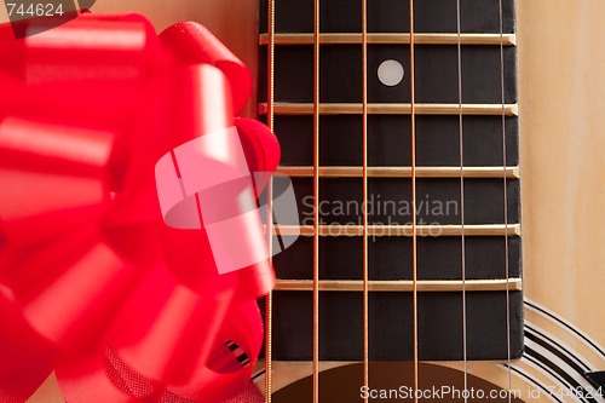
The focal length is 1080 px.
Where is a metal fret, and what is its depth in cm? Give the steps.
Location: (392, 109)
Endpoints: (259, 109), (518, 109)
Size in the image = 518 - 259 = 259 px
Actual size ~ 5.6 cm
Depth = focal length * actual size / size in the image = 1080 * 5.6 / 259 = 23.4 cm
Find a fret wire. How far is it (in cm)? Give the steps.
Location: (390, 38)
Endpoints: (259, 38), (516, 38)
Size in the image = 516 - 259 = 257 px
Actual size ~ 5.5 cm
Depth = focal length * actual size / size in the image = 1080 * 5.5 / 257 = 23.1 cm
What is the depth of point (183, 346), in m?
0.191
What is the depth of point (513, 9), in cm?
23.7
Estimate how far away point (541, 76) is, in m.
0.237
